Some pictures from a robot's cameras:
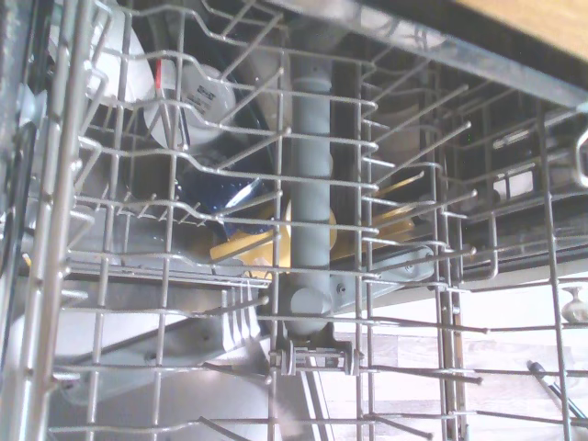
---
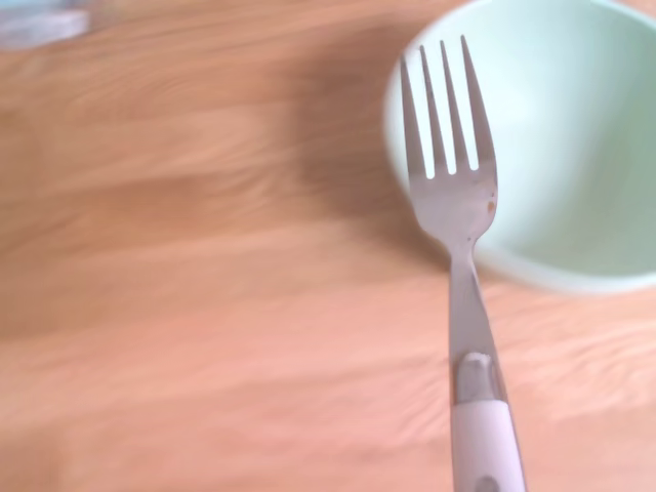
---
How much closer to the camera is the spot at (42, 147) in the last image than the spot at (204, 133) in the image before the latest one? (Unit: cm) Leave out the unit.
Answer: 19.5
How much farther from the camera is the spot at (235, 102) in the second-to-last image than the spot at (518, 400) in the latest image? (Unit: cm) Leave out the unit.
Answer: 24.6
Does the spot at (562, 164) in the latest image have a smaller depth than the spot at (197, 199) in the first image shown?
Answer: yes
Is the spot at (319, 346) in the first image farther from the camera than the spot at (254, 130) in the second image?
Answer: no
